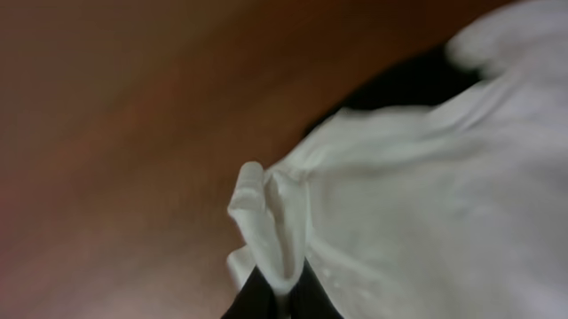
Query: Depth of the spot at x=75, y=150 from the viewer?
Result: That's 38.3 cm.
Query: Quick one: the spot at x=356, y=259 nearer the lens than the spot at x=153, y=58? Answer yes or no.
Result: Yes.
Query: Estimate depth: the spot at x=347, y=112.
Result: Close to 26.1 cm.
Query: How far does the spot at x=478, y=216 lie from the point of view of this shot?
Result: About 20.7 cm from the camera.
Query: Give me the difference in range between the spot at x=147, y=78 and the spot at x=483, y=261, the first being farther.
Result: Around 18.5 cm, I think.
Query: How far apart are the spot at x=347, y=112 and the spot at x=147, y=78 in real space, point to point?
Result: Somewhere around 27.5 cm.
